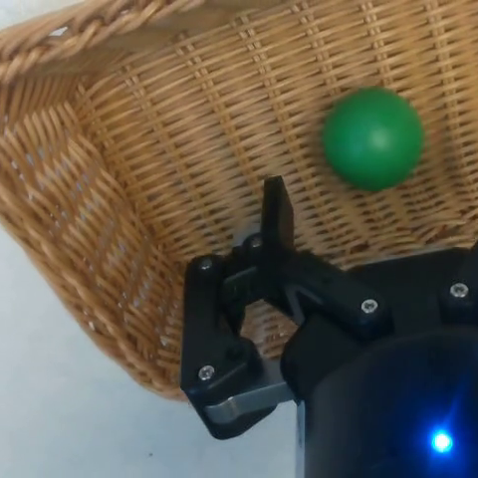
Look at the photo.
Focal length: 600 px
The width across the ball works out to 1.7 in.
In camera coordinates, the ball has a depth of 9.9 in.
